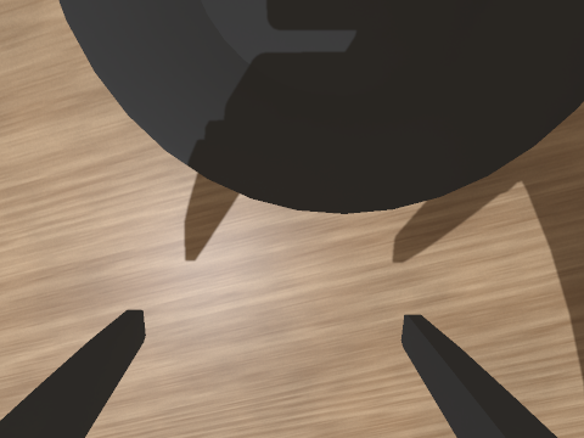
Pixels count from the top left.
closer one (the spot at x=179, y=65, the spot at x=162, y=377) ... spot at x=179, y=65
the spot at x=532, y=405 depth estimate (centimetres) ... 16.5
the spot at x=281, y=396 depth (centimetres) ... 15.5
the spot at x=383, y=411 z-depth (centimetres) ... 16.1
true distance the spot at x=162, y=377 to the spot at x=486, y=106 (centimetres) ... 18.1
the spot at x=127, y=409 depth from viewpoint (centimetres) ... 15.1
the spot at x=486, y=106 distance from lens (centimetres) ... 12.0
